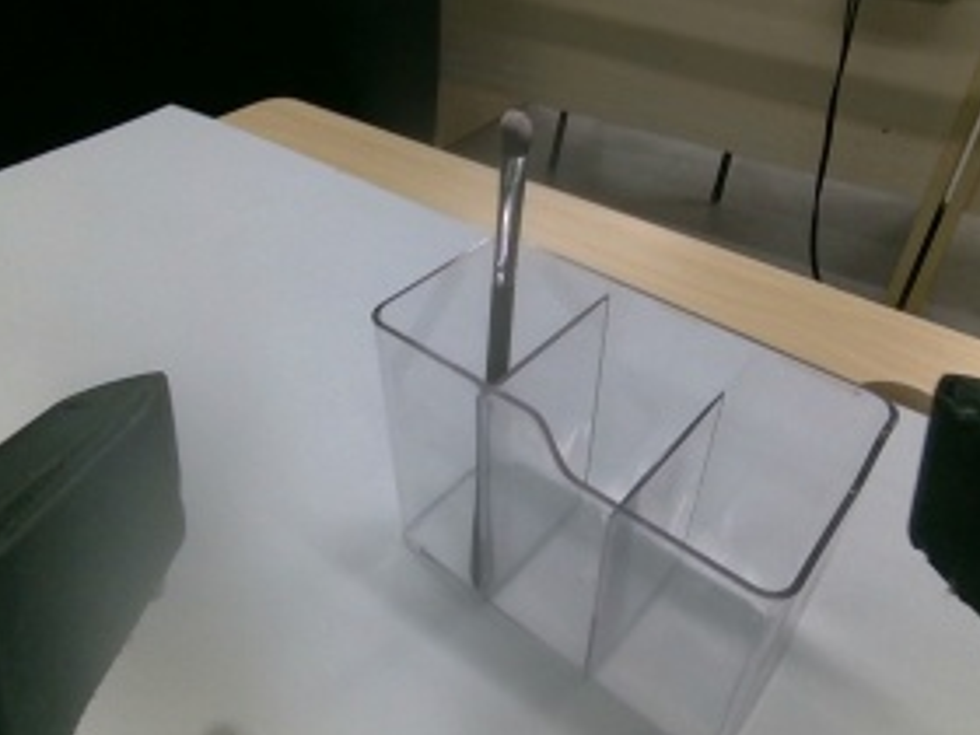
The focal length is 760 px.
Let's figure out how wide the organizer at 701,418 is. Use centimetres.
12.5
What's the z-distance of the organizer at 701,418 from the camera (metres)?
0.208
